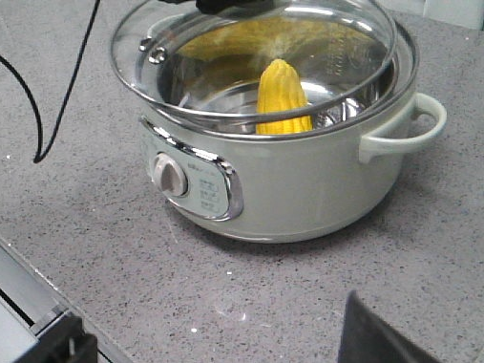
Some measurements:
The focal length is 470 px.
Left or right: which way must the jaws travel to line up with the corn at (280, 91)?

Aligning the TCP with the corn at (280, 91) requires a shift to the right.

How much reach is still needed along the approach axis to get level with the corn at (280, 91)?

To be level with the corn at (280, 91), the gripper must still advance 355 mm.

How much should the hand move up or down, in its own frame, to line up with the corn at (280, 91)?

According to the wrist camera, the corn at (280, 91) sits relative to the claw's center line at 28 mm up.

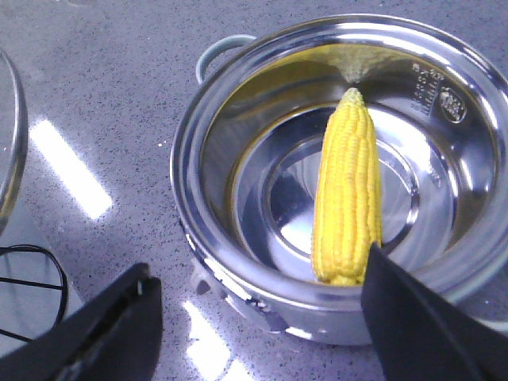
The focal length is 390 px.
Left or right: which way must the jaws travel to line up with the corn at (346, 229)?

Aligning the TCP with the corn requires a shift to the right.

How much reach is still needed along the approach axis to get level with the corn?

To be level with the corn, the gripper must still advance 145 mm.

